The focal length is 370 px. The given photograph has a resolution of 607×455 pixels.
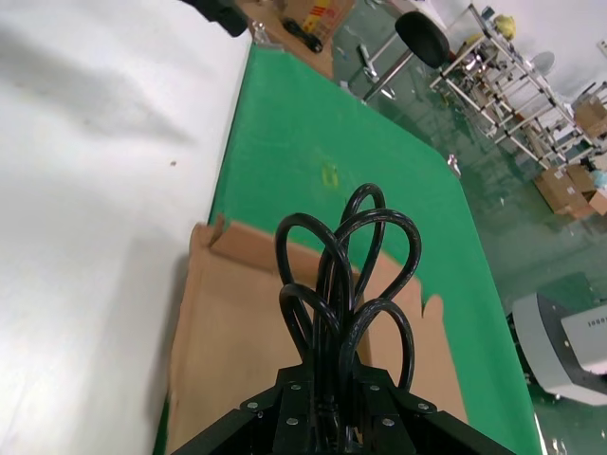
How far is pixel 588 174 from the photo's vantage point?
4595mm

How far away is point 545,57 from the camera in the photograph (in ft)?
14.513

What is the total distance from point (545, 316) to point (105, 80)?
93.31 inches

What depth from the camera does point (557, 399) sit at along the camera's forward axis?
7.371ft

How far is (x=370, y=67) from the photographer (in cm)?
318.8

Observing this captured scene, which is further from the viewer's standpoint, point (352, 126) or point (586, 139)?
point (586, 139)

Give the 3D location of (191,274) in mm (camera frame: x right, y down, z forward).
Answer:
(-104, 40, 336)

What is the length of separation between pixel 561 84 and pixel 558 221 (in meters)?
1.828

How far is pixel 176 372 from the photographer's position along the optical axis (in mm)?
282

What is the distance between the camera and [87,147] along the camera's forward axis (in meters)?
0.388

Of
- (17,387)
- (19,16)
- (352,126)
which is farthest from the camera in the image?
(352,126)

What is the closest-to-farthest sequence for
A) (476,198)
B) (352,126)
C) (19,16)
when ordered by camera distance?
(19,16) → (352,126) → (476,198)

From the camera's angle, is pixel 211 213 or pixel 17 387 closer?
pixel 17 387

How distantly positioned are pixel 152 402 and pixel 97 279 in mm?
117

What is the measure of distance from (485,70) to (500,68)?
0.536 ft

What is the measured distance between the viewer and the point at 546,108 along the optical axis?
4.632m

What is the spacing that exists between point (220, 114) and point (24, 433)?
0.427 metres

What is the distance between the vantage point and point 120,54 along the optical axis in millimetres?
482

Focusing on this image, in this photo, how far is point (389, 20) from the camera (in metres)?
4.466

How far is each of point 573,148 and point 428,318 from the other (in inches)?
226.97

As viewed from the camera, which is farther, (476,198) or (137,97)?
(476,198)

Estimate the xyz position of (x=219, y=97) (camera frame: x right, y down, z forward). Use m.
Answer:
(-0.129, -0.199, 0.556)

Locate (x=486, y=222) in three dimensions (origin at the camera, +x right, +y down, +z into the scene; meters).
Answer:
(1.539, -0.064, 3.154)
